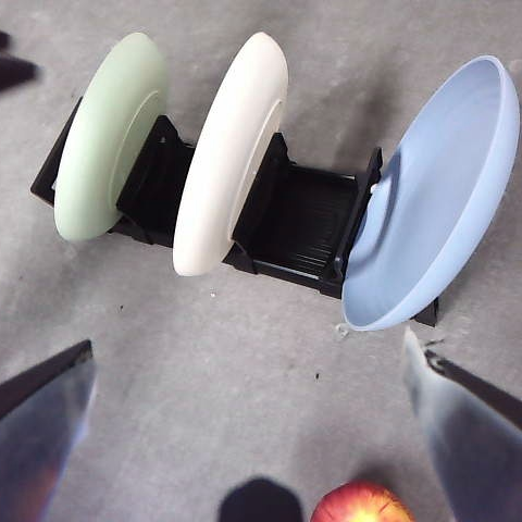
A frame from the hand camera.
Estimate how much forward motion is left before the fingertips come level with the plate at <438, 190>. 24.1 cm.
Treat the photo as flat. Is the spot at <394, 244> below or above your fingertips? Above.
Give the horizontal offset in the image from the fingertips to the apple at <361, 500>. Right: 7.0 cm.
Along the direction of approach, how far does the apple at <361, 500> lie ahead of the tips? 12.6 cm.
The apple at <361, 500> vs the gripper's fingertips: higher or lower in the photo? Lower.
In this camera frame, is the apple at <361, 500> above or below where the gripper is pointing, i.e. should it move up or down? Down.
